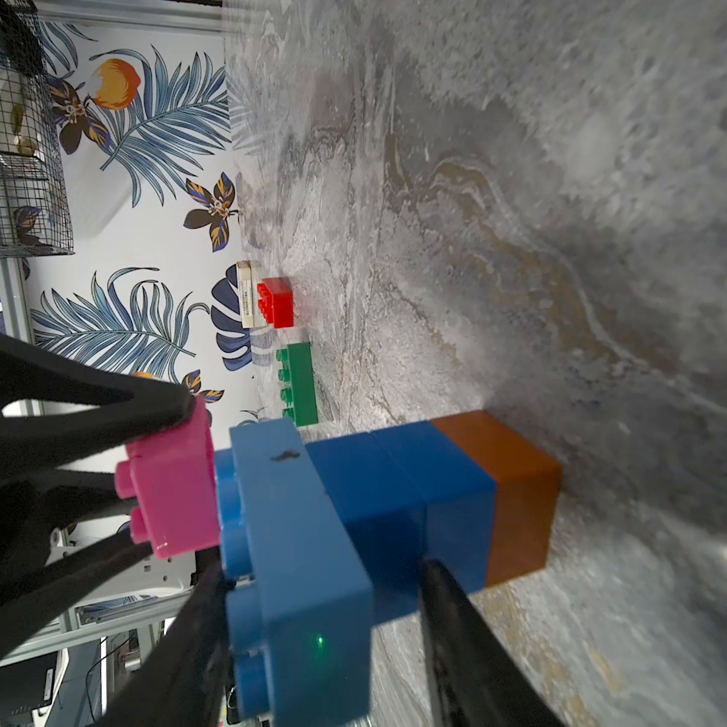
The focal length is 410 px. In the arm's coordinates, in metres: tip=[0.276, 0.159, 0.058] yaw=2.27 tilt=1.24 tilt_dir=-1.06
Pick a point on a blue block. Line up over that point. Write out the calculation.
Blue block: at (395, 497)
Where the gripper would land: (530, 531)
Offset right in the picture ≈ 0.003 m
Offset up in the picture ≈ 0.022 m
Picture right, in the arm's axes = (cos(yaw), sin(yaw)) = (cos(2.27), sin(2.27)) = (-0.644, 0.765)
Picture up, in the arm's axes = (-sin(yaw), cos(yaw)) = (-0.765, -0.644)
Move = offset right · picture right + offset up · picture up = 0.003 · (-0.644, 0.765) + 0.022 · (-0.765, -0.644) = (-0.019, -0.012) m
Goal = tip + move = (0.276, 0.159) + (-0.019, -0.012) = (0.257, 0.147) m
Length of the move = √((-0.019)² + (-0.012)²) = 0.022 m
Lined up to begin with (within 0.02 m)? 0.022 ≥ 0.02, so no
